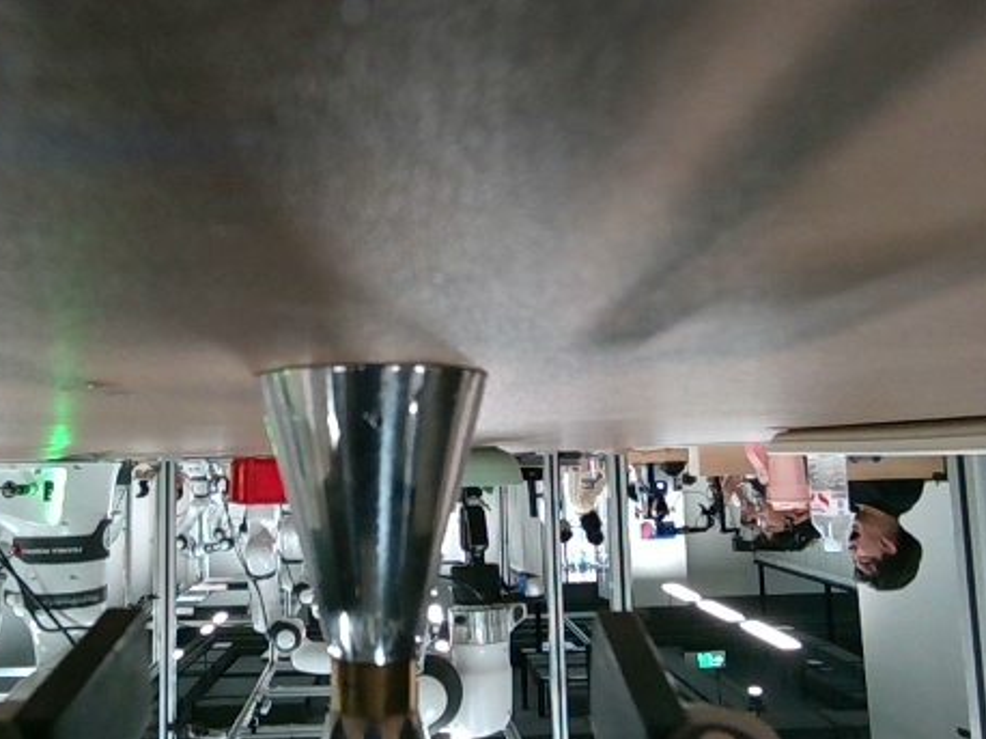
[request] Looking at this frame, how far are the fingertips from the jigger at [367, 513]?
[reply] 4.5 cm.
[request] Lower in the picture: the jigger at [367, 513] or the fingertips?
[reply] The fingertips.
